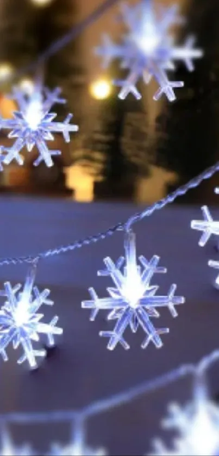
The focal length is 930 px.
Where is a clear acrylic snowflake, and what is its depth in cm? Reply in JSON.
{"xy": [132, 298], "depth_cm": 42.4}
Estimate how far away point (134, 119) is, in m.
0.455
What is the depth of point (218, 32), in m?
0.445
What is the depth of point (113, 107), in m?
0.457
